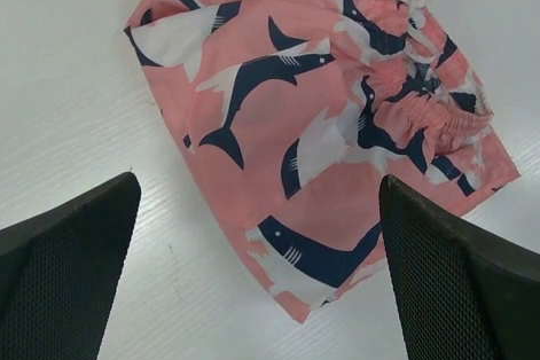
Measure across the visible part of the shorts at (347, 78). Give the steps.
Actual size ≈ 24.3 cm
Opposite edges: (186, 161), (442, 30)
Apparent size = √((442 − 186)² + (161 − 30)²) = 288 px
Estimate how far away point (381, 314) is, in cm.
39.5
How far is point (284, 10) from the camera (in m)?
0.339
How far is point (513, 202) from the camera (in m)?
0.421
